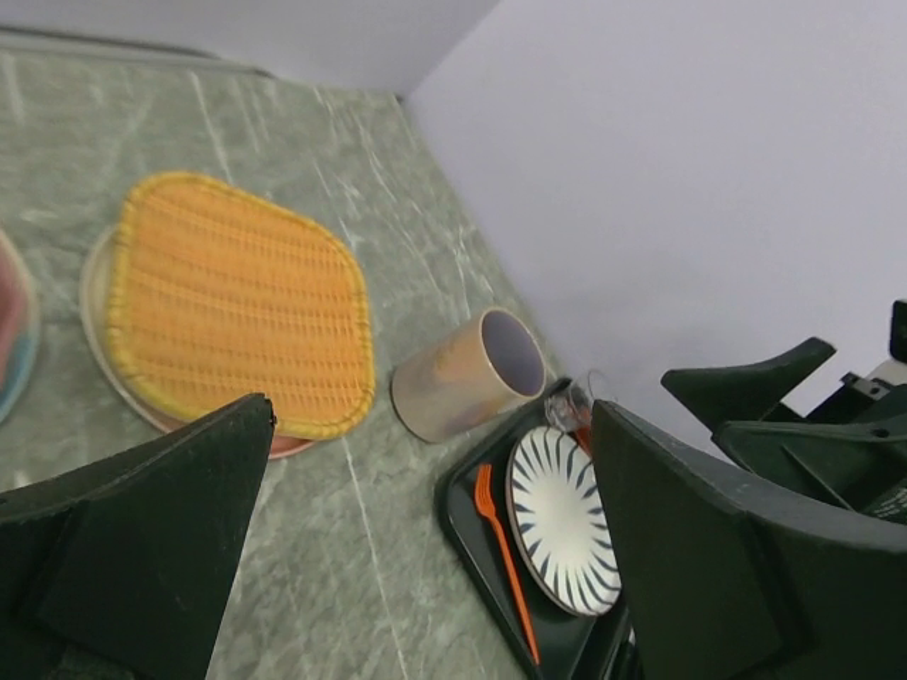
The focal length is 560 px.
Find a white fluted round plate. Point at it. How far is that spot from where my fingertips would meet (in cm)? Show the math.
Where the fingertips would meet: at (429, 409), depth: about 14.9 cm
White fluted round plate: at (556, 513), depth: about 59.3 cm
Ahead = object depth - fingertip depth = 59.3 - 14.9 = 44.4 cm
Right of the fingertips: about 11.8 cm
Down from the fingertips: about 16.4 cm
Straight-line distance = sqrt(ahead^2 + right^2 + down^2) = sqrt(44.4^2 + 11.8^2 + 16.4^2) = 48.8 cm
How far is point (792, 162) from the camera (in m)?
0.611
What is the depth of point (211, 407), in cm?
34.8
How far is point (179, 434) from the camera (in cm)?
11.1
